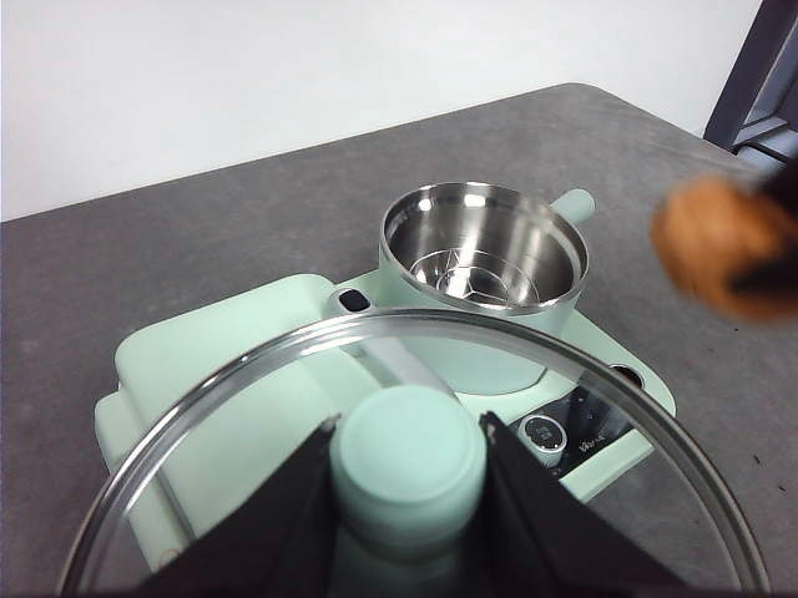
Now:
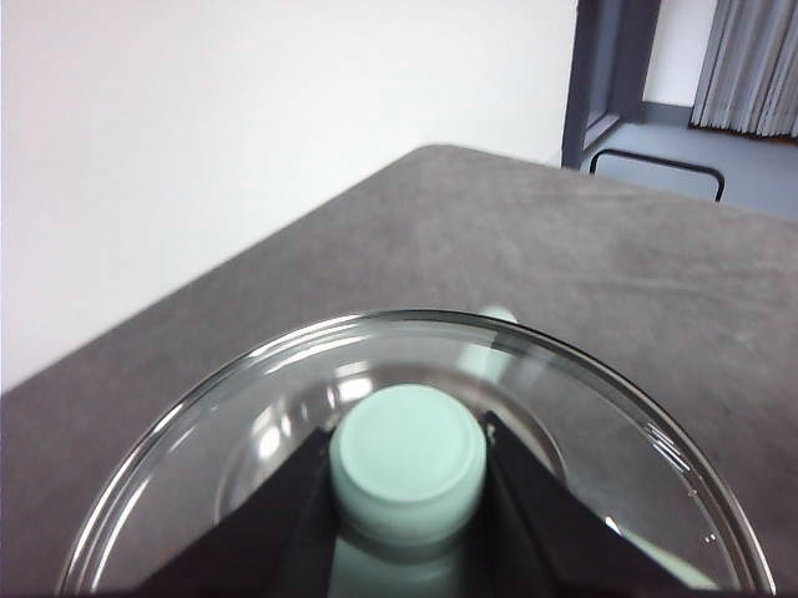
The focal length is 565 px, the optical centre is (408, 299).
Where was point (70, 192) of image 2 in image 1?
[304, 38]
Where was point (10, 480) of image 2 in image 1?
[225, 219]
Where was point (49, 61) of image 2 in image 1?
out of view
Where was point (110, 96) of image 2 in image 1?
out of view
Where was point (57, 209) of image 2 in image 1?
[293, 49]
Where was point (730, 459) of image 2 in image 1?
[722, 357]
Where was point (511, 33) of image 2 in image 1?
[688, 0]
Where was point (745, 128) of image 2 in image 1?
out of view
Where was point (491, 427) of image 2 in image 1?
on the gripper
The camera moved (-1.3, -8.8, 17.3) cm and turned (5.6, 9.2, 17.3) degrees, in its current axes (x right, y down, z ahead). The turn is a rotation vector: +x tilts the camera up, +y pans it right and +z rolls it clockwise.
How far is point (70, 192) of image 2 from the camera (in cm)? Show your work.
Match in image 1: (304, 38)
Lens distortion: small
Without the rotation = (304, 38) rotated by (-5.6, -9.2, -17.3) degrees = (146, 146)
Parallax in x = 146 − 70 = 76 px
Pixels from centre = 146 − 408 = -262 px
Depth = (focal length × move right − pixels from centre × move ahead) / parallax = (565 × (-1.3) − (-262) × 17.3) / 76 = (-734.5 − (-4532.6)) / 76 = 3798.1 / 76 = 50.0 cm
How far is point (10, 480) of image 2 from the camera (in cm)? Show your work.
Match in image 1: (225, 219)
Lens distortion: small
Without the rotation = (225, 219) rotated by (-5.6, -9.2, -17.3) degrees = (112, 346)
Parallax in y = 346 − 480 = -134 px
Pixels from centre = 346 − 299 = 47 px
Depth = (focal length × move down − pixels from centre × move ahead) / parallax = (565 × (-8.8) − 47 × 17.3) / (-134) = (-4972 − 813.1) / (-134) = -5785.1 / (-134) = 43.2 cm
